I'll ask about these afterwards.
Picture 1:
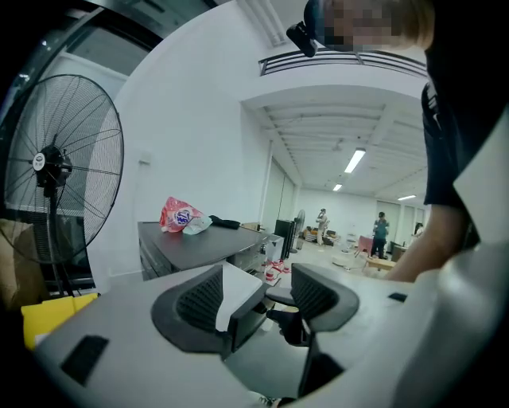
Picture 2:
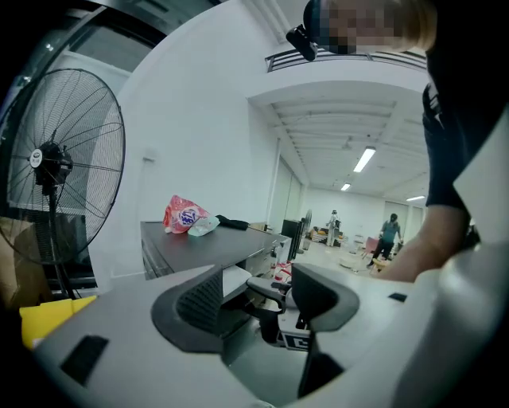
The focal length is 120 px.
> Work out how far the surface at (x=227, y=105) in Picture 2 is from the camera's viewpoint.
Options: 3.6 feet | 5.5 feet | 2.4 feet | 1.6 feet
3.6 feet
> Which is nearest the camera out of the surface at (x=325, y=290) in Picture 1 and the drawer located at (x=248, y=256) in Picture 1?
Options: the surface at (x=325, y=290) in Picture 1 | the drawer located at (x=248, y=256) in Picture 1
the surface at (x=325, y=290) in Picture 1
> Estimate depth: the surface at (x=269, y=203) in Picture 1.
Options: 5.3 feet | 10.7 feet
10.7 feet
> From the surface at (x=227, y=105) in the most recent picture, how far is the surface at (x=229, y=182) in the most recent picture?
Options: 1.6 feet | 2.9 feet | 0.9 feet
2.9 feet
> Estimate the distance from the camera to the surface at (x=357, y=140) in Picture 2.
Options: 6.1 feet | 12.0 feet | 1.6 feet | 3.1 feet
6.1 feet
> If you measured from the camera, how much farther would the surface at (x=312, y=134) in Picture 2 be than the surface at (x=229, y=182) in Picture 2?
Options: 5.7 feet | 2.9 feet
2.9 feet
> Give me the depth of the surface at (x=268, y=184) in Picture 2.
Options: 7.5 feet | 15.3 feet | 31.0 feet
7.5 feet
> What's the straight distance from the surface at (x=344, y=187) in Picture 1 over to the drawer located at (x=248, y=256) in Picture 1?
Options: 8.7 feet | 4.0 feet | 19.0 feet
19.0 feet
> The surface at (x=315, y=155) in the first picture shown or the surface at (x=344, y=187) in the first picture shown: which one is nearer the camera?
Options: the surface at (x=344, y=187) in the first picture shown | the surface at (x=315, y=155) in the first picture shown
the surface at (x=315, y=155) in the first picture shown
